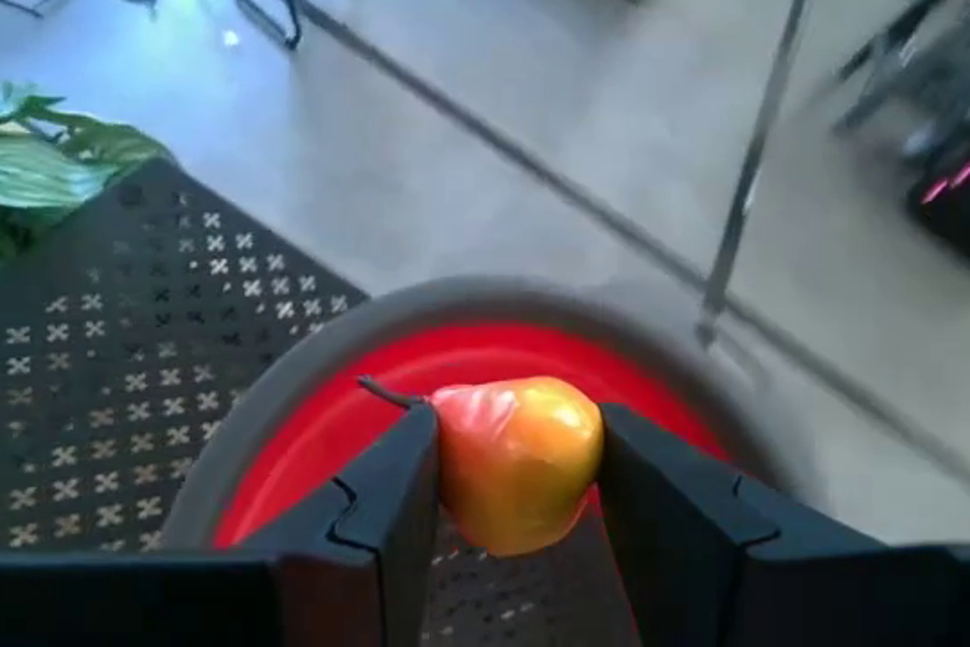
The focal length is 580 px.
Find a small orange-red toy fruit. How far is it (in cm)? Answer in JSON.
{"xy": [514, 457], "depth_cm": 8.9}
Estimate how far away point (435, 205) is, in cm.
164.5
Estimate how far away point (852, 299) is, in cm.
226.9
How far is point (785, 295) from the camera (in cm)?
210.9
